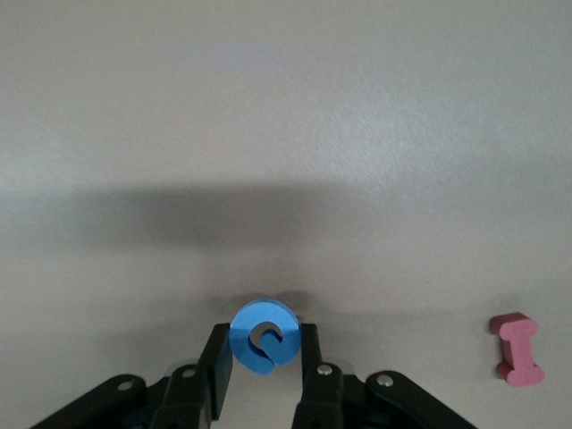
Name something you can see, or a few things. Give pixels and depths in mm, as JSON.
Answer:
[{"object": "round blue letter", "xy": [246, 344], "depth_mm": 149}]

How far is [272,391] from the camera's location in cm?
16.7

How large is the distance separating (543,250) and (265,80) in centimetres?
14.8

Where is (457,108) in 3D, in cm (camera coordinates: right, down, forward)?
(7.5, -4.8, 15.2)

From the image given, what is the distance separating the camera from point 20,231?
162mm

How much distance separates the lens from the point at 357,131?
0.505ft

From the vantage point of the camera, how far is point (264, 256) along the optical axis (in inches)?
6.32

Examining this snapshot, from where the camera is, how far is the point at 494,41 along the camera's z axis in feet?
0.489

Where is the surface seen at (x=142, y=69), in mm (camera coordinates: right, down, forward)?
(-65, -65, 153)

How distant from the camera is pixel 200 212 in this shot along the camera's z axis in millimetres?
159

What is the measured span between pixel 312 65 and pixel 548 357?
0.575ft

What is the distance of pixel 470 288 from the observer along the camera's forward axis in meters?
0.160

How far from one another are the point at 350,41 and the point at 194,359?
0.164 m

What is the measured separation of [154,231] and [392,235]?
110 millimetres

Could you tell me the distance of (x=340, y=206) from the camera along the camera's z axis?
0.157 m
